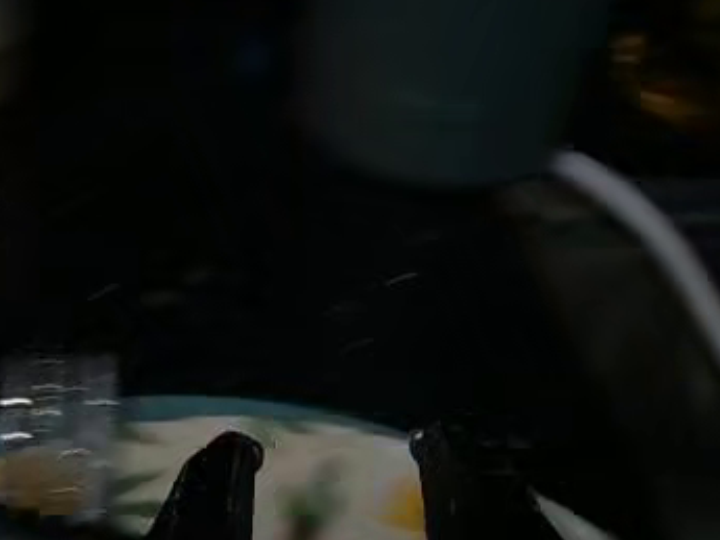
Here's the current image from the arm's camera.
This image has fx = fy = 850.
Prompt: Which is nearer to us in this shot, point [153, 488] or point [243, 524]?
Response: point [243, 524]

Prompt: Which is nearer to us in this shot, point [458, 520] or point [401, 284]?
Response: point [458, 520]

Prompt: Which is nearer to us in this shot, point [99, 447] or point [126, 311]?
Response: point [99, 447]

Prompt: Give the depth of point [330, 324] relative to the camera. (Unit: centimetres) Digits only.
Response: 25.0

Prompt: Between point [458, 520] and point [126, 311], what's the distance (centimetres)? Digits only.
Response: 16.9

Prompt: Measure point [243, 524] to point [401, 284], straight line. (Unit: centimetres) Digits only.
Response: 19.3

